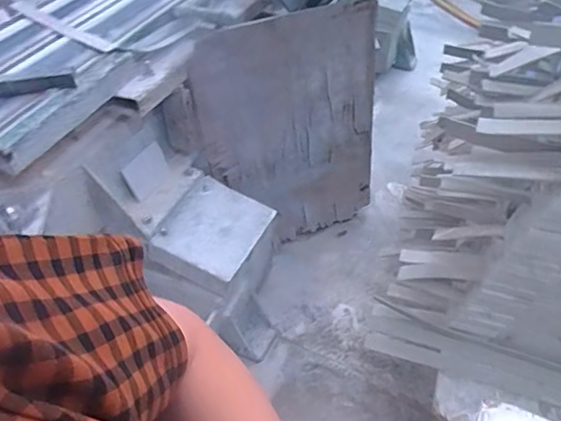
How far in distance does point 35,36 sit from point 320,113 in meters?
0.760

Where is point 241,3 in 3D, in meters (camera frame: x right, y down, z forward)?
(-0.112, -0.603, 1.434)

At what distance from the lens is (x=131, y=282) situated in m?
0.289

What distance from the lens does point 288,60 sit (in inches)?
51.46

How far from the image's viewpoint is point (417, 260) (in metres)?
1.113

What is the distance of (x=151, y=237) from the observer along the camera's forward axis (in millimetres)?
1231

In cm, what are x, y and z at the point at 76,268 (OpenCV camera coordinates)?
(-10.0, 2.9, 24.8)

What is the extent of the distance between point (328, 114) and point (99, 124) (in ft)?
2.140

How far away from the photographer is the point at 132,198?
4.079 ft

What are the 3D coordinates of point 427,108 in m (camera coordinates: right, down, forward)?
(0.714, -0.493, 2.313)

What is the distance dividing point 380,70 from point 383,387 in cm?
165.9

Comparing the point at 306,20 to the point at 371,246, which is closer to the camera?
the point at 306,20

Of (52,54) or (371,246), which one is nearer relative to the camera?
(52,54)

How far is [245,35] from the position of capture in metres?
1.189

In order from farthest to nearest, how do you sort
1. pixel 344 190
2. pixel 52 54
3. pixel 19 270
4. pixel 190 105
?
1. pixel 344 190
2. pixel 190 105
3. pixel 52 54
4. pixel 19 270

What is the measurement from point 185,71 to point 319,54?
0.377 m

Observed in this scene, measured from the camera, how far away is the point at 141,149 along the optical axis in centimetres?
126.6

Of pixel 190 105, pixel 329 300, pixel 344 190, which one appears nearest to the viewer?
pixel 190 105

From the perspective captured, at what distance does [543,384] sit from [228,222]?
85.0 cm

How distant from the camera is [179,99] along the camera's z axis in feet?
4.103

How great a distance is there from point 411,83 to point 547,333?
1785 millimetres

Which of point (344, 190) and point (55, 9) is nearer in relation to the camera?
point (55, 9)

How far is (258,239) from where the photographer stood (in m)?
1.291
